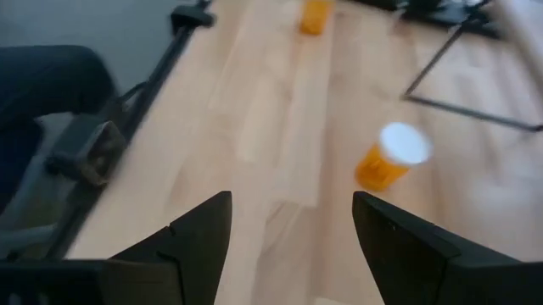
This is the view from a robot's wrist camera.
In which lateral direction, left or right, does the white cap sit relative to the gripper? right
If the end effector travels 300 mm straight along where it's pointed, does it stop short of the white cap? no
